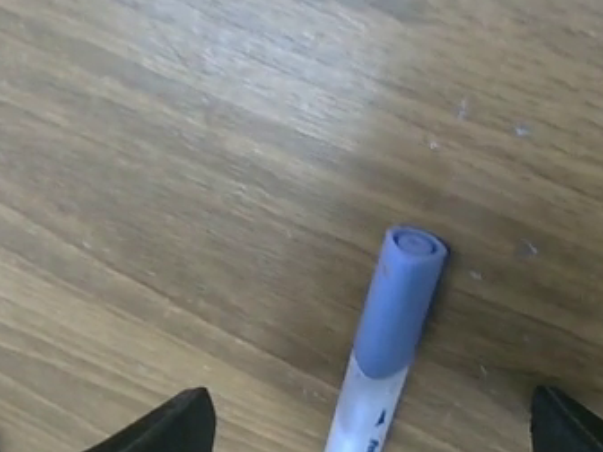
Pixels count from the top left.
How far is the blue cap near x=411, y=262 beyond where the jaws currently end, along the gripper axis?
0.5 in.
